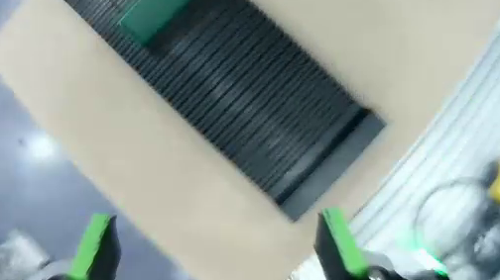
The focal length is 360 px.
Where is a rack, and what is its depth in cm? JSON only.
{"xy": [240, 104], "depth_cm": 46.3}
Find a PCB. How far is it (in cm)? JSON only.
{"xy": [161, 0], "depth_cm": 43.1}
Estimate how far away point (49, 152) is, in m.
1.449
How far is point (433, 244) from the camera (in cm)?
58.6
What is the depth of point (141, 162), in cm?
48.8
